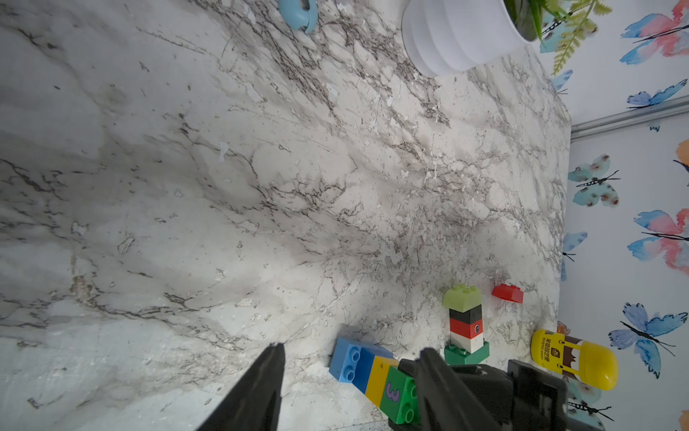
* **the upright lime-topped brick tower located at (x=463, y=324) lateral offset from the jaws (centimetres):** 16.3 to the right
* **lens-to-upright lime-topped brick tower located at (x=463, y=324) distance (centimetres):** 33.8
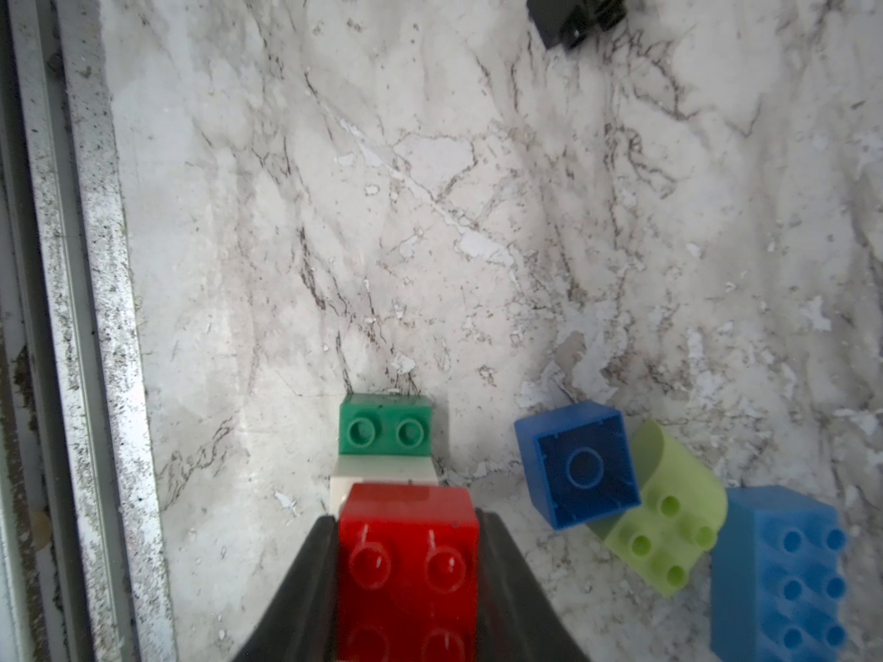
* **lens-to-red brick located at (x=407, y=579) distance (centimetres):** 7.8
